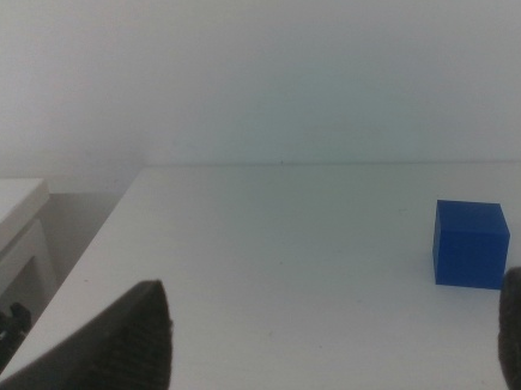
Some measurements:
1. Relative to the hand, does the blue cube at 468,243 fall on the left or right?
right
2. What forward advance puts the fingertips level with the blue cube at 468,243?
approximately 264 millimeters
